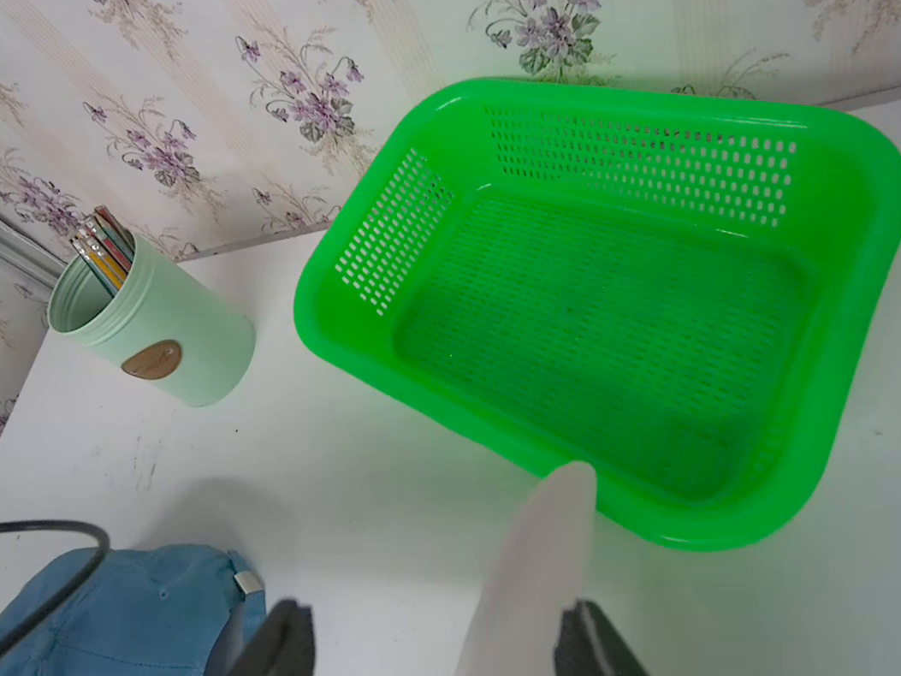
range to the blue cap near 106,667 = 379 millimetres
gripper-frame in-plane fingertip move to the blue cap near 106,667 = 211 millimetres left, 282 millimetres down
